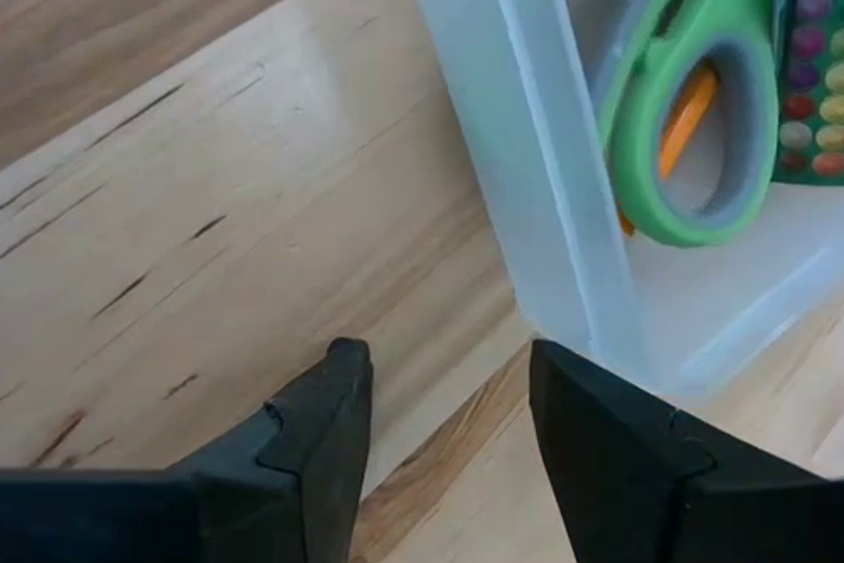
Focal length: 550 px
What's the left-right, up-down, front-back correction to get the jaws on the orange pencil at 686,118, in cm? No need to be exact.
right: 5, up: 5, forward: 3
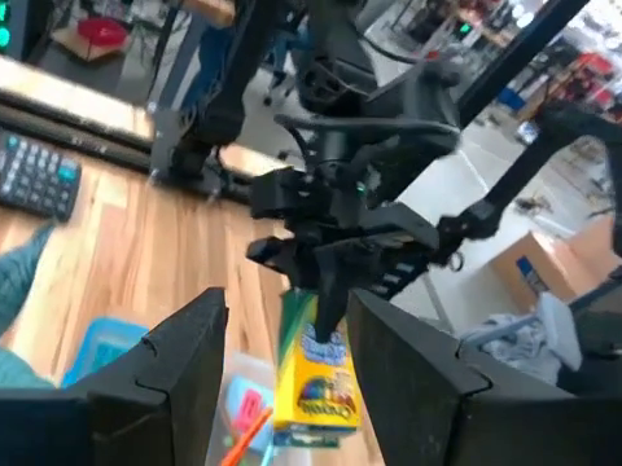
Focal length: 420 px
What's the left-right, up-down, front-back correction to get the jaws on the yellow-green cardboard crayon box at 316,379, in cm? No need to be exact.
right: 4, down: 18, forward: 19
